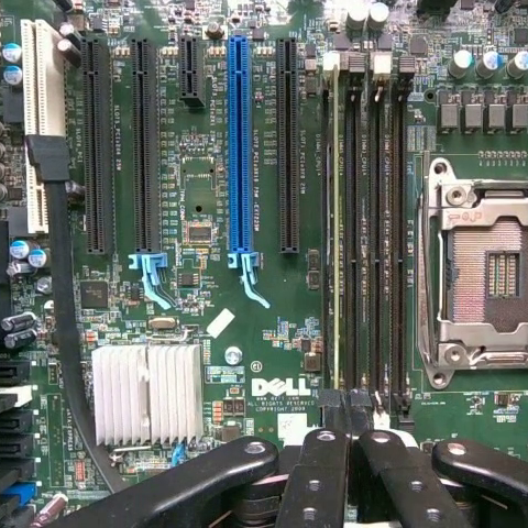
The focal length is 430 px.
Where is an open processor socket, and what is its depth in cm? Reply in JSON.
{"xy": [505, 271], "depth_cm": 19.5}
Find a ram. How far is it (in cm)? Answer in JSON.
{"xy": [338, 219], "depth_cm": 17.4}
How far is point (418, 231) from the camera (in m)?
0.194
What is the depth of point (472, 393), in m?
0.200
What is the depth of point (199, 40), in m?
0.190
